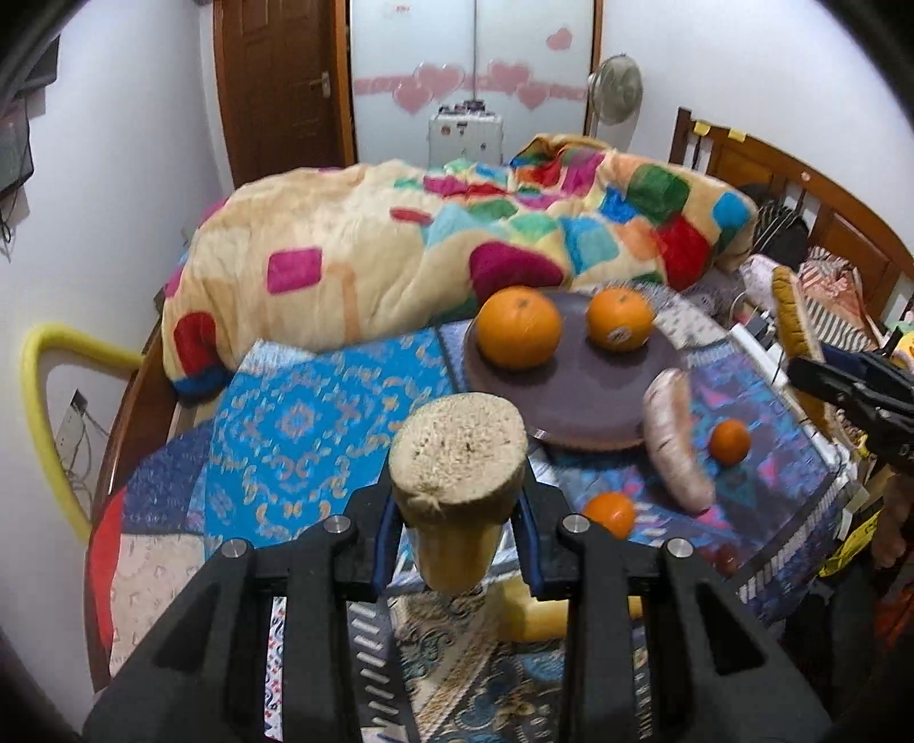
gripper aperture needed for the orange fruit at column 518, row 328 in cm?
6.7 centimetres

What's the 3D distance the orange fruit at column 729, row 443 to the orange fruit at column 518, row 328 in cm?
18.8 centimetres

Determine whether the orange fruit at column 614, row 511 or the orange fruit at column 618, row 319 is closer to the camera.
The orange fruit at column 614, row 511

